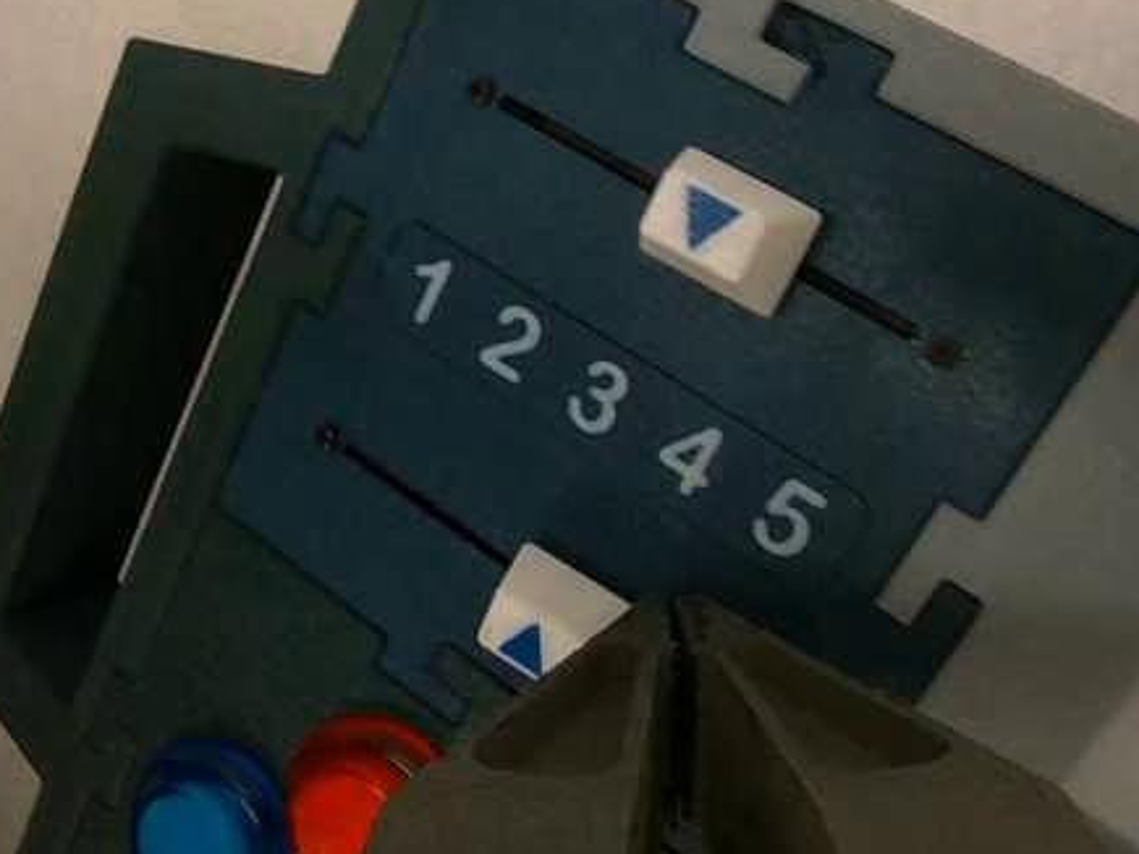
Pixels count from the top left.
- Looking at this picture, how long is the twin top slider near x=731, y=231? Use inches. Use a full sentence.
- The true length of the twin top slider near x=731, y=231, not its pixel size, is 0.8 inches.
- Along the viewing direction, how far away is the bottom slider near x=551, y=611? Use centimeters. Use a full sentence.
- The camera sees the bottom slider near x=551, y=611 at a depth of 15.2 centimeters.
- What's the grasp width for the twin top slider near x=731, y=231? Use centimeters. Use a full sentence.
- The twin top slider near x=731, y=231 has a width of 1.4 centimeters.
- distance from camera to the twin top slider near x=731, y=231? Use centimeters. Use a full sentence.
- The twin top slider near x=731, y=231 has a depth from the camera of 12.5 centimeters.
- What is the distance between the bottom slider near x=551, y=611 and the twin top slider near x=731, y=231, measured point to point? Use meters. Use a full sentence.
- The direct distance between the bottom slider near x=551, y=611 and the twin top slider near x=731, y=231 works out to 0.058 meters.
